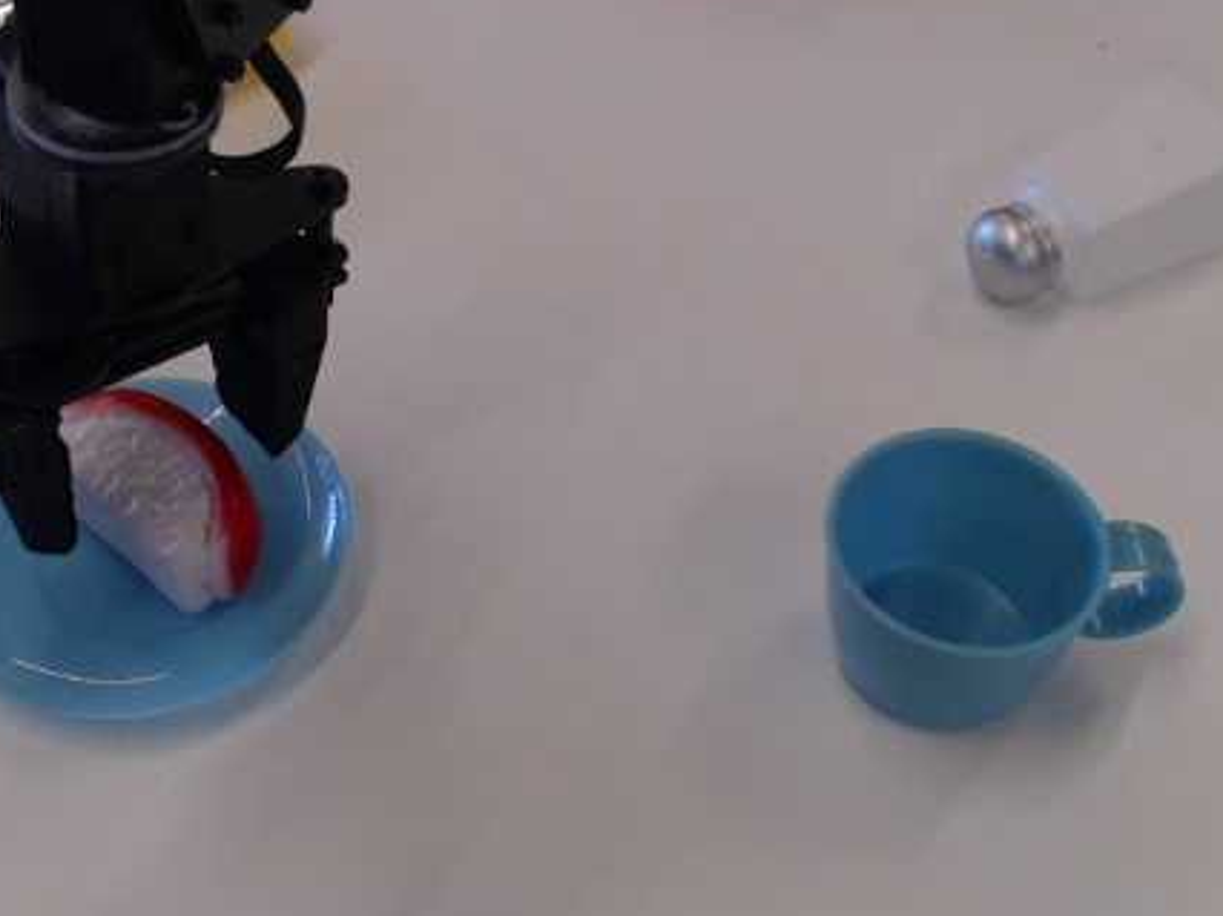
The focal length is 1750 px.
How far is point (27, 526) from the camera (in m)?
0.37
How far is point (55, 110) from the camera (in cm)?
31.9
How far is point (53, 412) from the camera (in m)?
0.36
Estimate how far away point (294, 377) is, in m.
0.39
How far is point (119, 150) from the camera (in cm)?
31.3
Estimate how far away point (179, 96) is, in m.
0.32
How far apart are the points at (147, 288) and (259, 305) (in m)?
0.04
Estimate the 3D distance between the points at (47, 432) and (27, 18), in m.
0.09
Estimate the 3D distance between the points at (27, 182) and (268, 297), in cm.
6.0
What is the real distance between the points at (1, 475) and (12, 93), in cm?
8.0
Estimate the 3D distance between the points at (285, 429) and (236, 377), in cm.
1.7
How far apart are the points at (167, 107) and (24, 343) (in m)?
0.06
